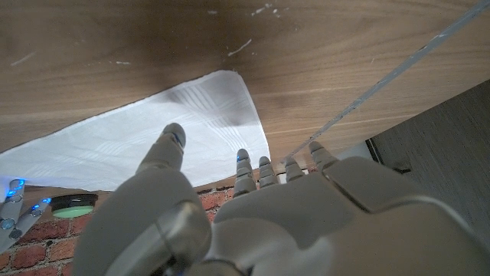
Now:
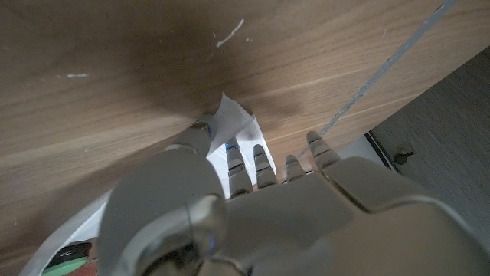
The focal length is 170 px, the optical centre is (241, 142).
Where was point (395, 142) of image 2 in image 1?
[394, 157]
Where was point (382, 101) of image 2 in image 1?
[375, 116]
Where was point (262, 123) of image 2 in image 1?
[260, 117]
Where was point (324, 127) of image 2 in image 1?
[318, 130]
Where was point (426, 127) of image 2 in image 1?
[427, 147]
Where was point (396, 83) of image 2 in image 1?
[389, 103]
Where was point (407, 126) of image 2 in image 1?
[410, 142]
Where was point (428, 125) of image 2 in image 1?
[430, 146]
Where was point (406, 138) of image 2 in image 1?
[406, 154]
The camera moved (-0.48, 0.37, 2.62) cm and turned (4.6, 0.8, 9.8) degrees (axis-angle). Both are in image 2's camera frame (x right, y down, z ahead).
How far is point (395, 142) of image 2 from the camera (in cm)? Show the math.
Match in image 1: (394, 157)
Lens distortion: small
With the camera's turn undone = (394, 157) rotated by (-4.6, -0.8, -9.8) degrees = (392, 145)
Disparity in x = 392 - 395 = -3 px, too small to triangulate
Depth ≈ 139.0 cm
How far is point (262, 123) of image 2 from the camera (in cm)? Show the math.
Match in image 1: (260, 117)
Lens distortion: small
With the camera's turn undone = (260, 117) rotated by (-4.6, -0.8, -9.8) degrees = (254, 128)
Disparity in x = 254 - 262 = -8 px, too small to triangulate
Depth ≈ 15.7 cm
